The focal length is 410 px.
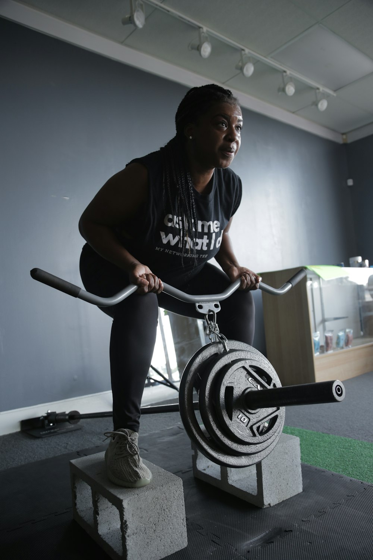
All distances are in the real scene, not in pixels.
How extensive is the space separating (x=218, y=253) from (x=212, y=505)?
80 centimetres

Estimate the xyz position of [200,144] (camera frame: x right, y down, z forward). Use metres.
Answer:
(0.04, -0.39, 1.18)

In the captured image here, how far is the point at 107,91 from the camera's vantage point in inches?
114

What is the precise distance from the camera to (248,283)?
1277mm

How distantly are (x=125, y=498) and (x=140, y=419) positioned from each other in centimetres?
144

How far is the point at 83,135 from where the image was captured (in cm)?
273

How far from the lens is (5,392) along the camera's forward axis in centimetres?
227

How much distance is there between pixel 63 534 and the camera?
3.76 feet

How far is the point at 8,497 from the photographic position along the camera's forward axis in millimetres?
1396

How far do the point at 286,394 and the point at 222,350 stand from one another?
0.72 ft

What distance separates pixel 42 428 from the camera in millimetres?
2240

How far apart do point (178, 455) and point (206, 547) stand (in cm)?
69

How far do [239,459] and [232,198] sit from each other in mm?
797

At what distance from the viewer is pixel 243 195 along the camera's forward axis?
3.57 metres

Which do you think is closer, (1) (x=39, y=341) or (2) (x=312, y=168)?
(1) (x=39, y=341)

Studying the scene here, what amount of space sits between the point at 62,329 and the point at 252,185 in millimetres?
2183

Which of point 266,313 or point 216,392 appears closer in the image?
point 216,392

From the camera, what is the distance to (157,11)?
2.73 metres

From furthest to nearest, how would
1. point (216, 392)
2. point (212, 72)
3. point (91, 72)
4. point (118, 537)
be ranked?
1. point (212, 72)
2. point (91, 72)
3. point (118, 537)
4. point (216, 392)

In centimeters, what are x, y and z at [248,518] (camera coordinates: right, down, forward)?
(17, 67, 116)

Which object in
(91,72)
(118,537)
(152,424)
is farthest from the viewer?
(91,72)

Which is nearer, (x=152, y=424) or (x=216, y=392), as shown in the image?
(x=216, y=392)

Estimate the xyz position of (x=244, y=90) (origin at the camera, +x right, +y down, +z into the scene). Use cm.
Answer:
(53, -174, 380)
